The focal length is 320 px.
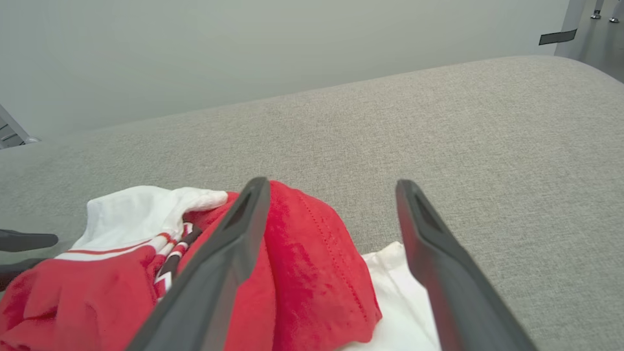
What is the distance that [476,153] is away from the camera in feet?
0.89

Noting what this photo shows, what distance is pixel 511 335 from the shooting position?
0.06 metres

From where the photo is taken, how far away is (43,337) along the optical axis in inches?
6.36

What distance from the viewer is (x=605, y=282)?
0.18 m

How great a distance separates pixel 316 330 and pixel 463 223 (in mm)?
127

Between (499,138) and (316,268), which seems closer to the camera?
(316,268)

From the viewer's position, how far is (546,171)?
9.62 inches

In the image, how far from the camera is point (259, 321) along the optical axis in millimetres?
152

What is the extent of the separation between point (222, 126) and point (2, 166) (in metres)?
0.32

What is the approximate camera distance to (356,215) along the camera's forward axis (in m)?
0.24

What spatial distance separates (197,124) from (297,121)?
136 millimetres

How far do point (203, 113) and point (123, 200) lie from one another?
0.22 meters

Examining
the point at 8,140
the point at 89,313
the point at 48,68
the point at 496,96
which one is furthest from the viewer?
the point at 8,140

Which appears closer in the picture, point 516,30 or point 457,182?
point 457,182

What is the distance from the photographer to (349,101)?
379mm

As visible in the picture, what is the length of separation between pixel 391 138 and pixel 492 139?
89mm

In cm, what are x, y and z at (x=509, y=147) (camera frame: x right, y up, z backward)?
(17.2, 2.4, -26.9)

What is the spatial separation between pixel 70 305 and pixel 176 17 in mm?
545

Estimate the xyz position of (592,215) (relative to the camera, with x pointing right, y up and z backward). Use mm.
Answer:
(194, -28, -211)

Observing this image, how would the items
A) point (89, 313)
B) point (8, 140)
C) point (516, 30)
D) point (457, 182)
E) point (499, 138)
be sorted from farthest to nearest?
point (8, 140) → point (516, 30) → point (499, 138) → point (457, 182) → point (89, 313)

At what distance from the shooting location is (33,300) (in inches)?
6.93

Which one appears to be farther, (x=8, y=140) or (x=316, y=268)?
(x=8, y=140)

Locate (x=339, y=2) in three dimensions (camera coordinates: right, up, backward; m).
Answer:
(0.048, 0.297, -0.529)
